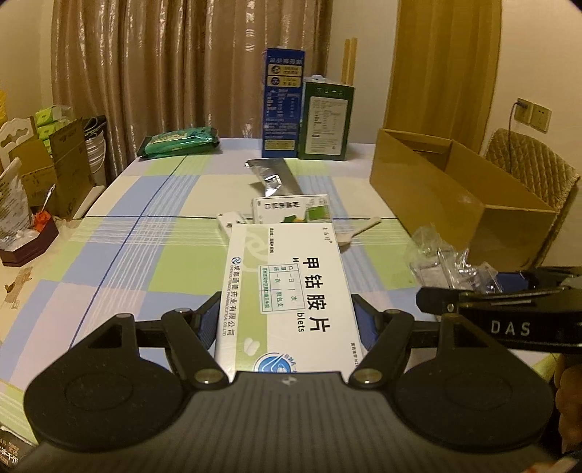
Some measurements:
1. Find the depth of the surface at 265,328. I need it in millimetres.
122 millimetres
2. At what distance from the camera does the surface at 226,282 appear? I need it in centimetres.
14.1 centimetres
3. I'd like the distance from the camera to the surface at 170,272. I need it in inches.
12.5 inches
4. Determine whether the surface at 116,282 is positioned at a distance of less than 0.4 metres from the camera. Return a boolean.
true
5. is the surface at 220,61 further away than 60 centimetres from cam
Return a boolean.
true
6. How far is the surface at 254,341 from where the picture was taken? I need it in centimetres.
11.6 centimetres
